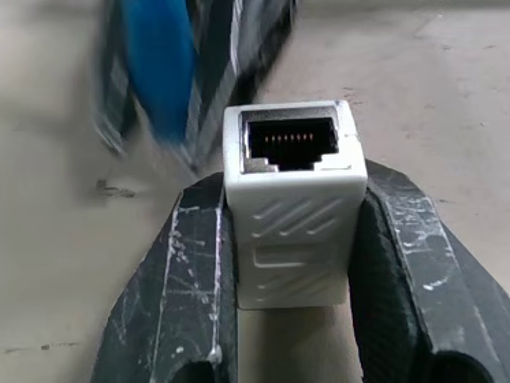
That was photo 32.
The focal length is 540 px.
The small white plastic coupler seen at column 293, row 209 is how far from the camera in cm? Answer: 7.8 centimetres
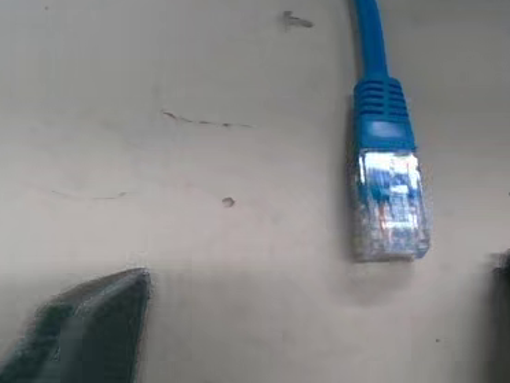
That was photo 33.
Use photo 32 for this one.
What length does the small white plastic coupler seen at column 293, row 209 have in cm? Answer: 3.5 centimetres
